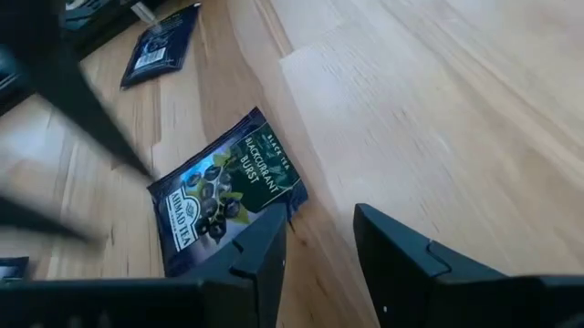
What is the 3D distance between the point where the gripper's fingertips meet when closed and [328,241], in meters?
0.011

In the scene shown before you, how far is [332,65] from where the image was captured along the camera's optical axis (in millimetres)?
150

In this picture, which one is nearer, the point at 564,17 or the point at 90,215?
the point at 564,17

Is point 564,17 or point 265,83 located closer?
point 564,17

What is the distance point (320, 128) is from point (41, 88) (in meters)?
0.100

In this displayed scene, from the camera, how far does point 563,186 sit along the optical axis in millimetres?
89

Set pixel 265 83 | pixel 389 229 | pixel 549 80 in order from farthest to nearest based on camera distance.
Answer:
pixel 265 83 → pixel 549 80 → pixel 389 229

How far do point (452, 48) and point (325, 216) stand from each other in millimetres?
89

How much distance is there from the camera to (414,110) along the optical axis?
0.395ft

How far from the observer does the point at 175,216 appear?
14.5 cm

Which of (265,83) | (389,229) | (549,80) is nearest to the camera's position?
(389,229)

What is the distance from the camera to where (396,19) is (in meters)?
0.146

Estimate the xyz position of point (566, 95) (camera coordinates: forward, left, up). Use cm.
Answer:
(10.0, -9.1, 2.4)

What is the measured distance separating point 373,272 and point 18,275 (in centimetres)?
21.2

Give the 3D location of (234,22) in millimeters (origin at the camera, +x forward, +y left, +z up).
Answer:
(205, 44, 99)

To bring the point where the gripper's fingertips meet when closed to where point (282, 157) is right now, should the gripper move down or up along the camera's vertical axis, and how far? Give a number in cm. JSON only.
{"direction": "up", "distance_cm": 2.2}

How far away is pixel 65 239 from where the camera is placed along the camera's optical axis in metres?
0.098

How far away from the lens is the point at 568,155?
9.2 centimetres

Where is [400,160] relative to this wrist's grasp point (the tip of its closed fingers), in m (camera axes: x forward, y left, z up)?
(0.005, -0.029, 0.020)

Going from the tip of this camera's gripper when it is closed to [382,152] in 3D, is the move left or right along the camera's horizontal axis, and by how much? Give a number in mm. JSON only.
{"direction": "right", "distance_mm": 23}

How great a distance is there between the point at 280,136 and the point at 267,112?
0.018 metres

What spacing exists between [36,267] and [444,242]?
0.224 meters

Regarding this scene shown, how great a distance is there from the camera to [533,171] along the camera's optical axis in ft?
0.309

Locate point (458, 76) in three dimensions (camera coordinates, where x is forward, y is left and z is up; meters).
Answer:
(0.119, -0.065, 0.036)

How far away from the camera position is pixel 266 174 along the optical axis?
0.440ft

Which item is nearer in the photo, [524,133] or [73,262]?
[524,133]

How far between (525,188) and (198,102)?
16.6 cm
